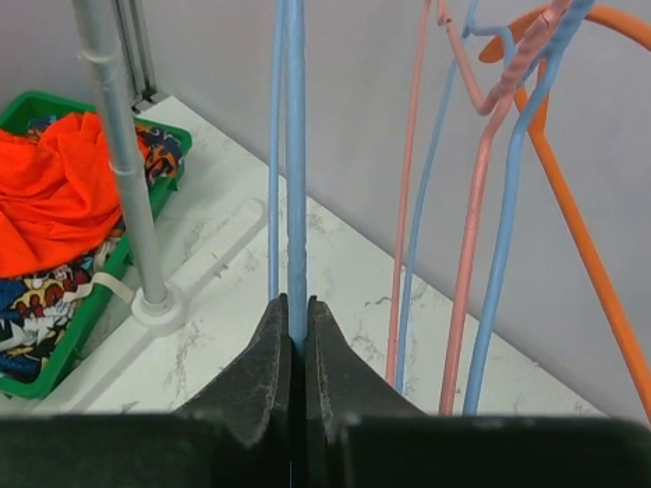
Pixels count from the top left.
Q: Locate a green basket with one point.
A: (74, 314)
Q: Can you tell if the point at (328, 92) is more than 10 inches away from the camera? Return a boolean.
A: true
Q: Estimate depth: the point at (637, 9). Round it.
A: 14 inches
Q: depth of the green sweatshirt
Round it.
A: not in this picture
